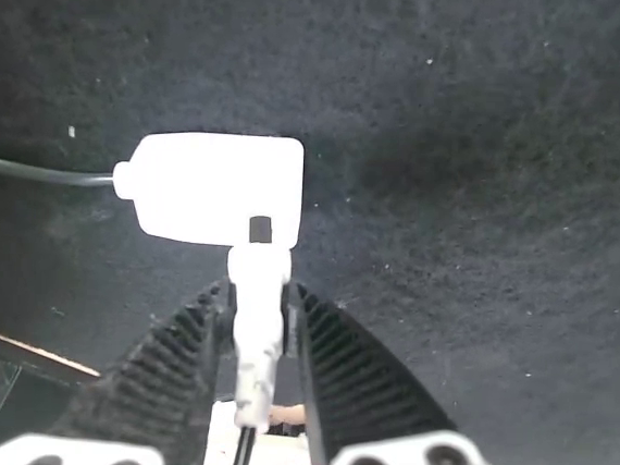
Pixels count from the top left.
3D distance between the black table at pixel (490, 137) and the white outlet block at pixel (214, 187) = 7.8 centimeters.
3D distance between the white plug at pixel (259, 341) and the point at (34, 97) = 9.5 centimeters.
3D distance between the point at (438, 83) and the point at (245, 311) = 7.8 centimeters.
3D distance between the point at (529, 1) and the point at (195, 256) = 12.8 centimeters.
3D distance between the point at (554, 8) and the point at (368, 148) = 5.6 centimeters.
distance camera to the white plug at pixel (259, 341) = 12.0 centimeters.
